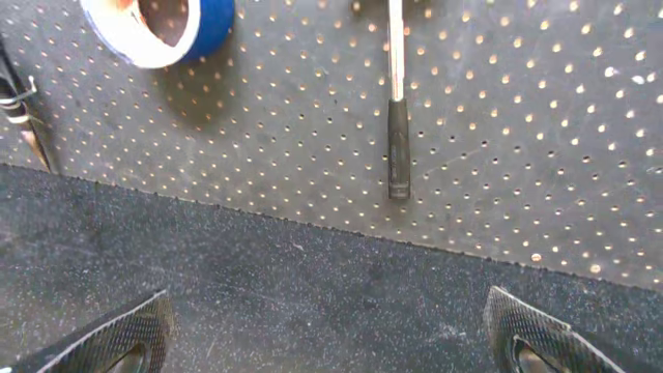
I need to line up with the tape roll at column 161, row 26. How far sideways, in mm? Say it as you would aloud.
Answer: Left: one hundred forty-seven millimetres
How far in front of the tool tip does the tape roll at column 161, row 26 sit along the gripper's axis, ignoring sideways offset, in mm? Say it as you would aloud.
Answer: Two hundred thirty-nine millimetres
